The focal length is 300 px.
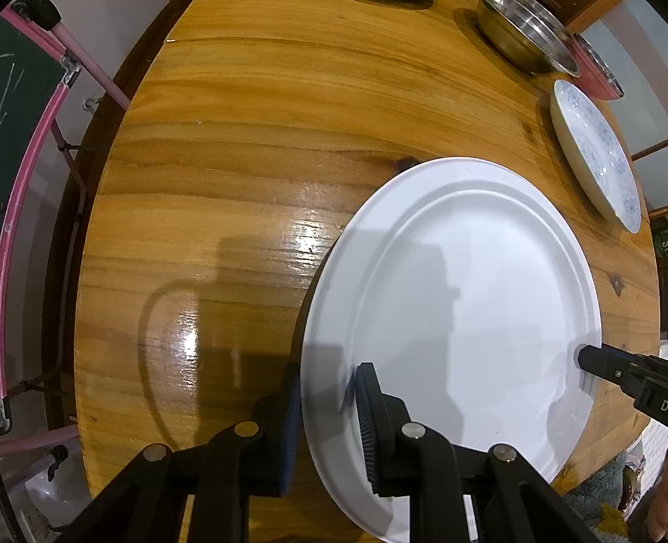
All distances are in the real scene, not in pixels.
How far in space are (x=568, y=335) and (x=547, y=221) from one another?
0.085 meters

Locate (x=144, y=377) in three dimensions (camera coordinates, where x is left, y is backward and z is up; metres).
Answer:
(0.086, -0.112, -0.046)

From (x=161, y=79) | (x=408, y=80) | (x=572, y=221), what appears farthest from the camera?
(x=572, y=221)

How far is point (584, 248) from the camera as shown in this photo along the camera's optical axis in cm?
19.8

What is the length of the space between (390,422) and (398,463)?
0.015 meters

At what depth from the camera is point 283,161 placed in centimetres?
14.4

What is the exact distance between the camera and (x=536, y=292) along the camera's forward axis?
0.166 metres

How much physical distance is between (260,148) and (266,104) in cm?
3.1

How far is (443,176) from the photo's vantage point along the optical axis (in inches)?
5.58

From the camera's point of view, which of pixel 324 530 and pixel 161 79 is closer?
pixel 324 530

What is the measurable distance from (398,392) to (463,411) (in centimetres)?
4.5

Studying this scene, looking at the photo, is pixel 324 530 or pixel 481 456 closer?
pixel 481 456

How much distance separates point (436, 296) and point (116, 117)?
1.143 metres

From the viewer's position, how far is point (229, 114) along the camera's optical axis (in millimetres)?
143

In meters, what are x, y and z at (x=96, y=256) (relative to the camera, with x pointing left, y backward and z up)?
(0.116, -0.114, 0.010)

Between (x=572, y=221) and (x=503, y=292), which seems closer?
(x=503, y=292)

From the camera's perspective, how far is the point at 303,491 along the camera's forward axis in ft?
0.386

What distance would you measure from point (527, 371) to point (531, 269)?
0.214 ft

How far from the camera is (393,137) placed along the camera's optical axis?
0.535ft

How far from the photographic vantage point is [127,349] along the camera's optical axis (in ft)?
0.367

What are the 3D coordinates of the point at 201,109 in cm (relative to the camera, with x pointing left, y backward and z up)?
(7.2, -14.0, 9.1)

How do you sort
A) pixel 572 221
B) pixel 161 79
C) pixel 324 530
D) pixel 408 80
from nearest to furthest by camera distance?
pixel 324 530 → pixel 161 79 → pixel 408 80 → pixel 572 221

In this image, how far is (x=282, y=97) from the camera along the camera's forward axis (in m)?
0.152
